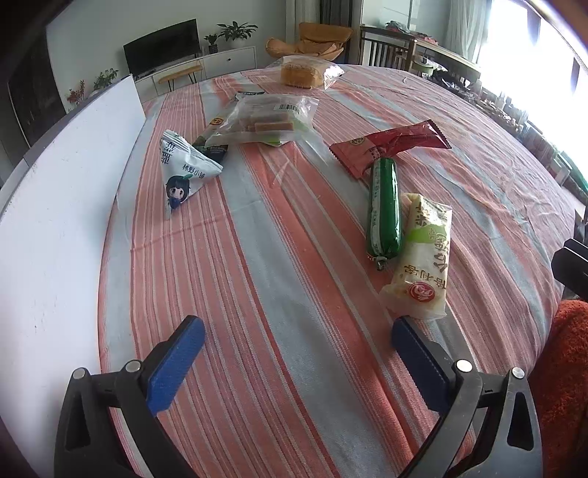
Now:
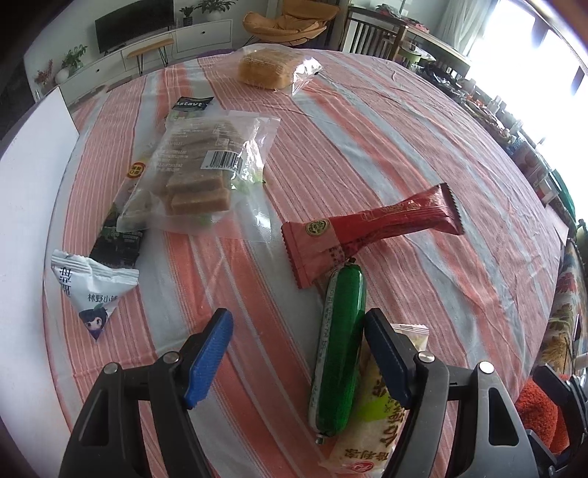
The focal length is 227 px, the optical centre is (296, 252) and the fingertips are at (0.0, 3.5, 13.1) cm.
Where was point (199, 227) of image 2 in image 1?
[269, 147]
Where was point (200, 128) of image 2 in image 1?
[266, 97]
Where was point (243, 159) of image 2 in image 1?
[300, 110]
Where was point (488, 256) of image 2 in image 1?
[494, 185]
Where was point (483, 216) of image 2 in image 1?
[485, 163]
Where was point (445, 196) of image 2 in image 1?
[433, 126]
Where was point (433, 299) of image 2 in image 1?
[449, 196]
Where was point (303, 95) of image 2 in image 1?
[332, 90]
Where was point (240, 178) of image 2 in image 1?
[299, 118]
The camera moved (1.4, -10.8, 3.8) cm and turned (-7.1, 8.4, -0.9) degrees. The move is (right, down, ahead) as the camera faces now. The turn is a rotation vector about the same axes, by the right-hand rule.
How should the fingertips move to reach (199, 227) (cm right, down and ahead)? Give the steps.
Match in image 1: (269, 147)
Lens distortion: too large to triangulate
Depth ≈ 13.6 cm
Right of the camera ≈ -6.3 cm
Down from the camera ≈ -1.6 cm
From the fingertips = (right, down, depth) − fingertips = (-6.3, -1.6, 13.6) − (0.0, 3.5, 13.1) = (-6.3, -5.1, 0.5) cm
Between the fingers? no
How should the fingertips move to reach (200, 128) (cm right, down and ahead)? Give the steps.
Match in image 1: (266, 97)
Lens distortion: too large to triangulate
Depth ≈ 14.7 cm
Right of the camera ≈ -7.6 cm
Down from the camera ≈ -9.7 cm
From the fingertips = (right, down, depth) − fingertips = (-7.6, -9.7, 14.7) − (0.0, 3.5, 13.1) = (-7.6, -13.2, 1.6) cm
Between the fingers? no
